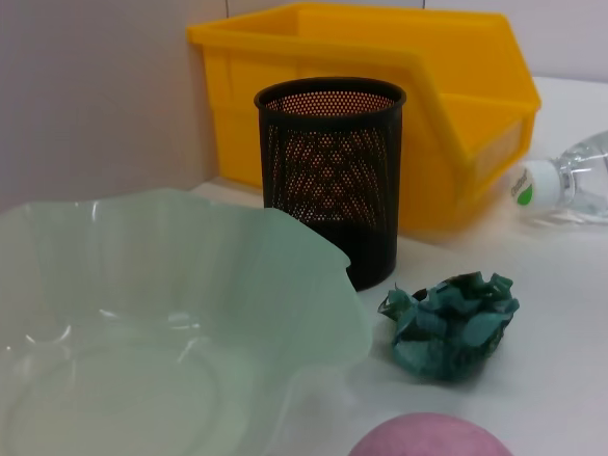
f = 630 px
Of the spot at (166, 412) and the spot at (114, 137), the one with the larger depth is the spot at (114, 137).
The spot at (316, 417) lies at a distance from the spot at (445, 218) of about 17.9 cm.
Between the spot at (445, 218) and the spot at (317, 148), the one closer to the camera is the spot at (317, 148).
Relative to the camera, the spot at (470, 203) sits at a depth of 40.2 cm.
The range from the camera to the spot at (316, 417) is 27.5 cm.
